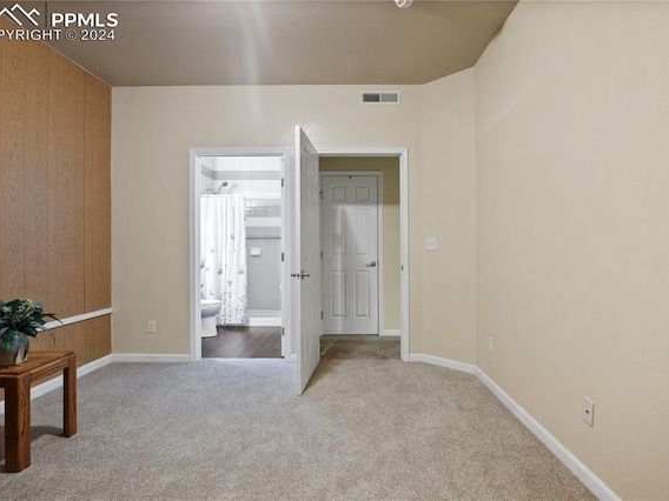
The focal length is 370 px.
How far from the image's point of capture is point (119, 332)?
3.66 m

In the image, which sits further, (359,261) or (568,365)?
(359,261)

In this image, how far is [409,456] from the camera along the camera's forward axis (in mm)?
1859

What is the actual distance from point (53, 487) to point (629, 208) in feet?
8.72

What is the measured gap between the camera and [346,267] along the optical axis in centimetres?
474

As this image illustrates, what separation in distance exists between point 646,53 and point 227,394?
297 cm

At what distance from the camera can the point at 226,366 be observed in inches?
136

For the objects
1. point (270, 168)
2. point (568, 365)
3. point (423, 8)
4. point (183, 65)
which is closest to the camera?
point (568, 365)

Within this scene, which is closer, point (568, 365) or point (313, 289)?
point (568, 365)

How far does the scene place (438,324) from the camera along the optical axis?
340cm

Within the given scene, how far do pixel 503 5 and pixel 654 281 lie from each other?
6.50 feet

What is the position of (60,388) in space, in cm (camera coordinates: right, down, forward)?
(-213, 108, 300)

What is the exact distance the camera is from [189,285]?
3.61 m

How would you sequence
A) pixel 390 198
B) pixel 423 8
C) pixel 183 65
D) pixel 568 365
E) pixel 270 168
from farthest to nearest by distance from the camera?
pixel 270 168 > pixel 390 198 > pixel 183 65 > pixel 423 8 > pixel 568 365

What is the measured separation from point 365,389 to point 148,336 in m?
2.19

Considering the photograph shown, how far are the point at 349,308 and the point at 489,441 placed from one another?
2814 mm

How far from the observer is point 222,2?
2373mm

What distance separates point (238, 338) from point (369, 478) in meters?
3.20

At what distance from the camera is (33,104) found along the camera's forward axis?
2.75 m

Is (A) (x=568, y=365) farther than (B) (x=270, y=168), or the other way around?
(B) (x=270, y=168)

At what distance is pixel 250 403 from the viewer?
257 cm

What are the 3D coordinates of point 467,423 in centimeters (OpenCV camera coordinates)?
(79, 104, 221)

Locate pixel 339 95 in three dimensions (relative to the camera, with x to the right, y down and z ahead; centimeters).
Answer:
(5, -147, 355)
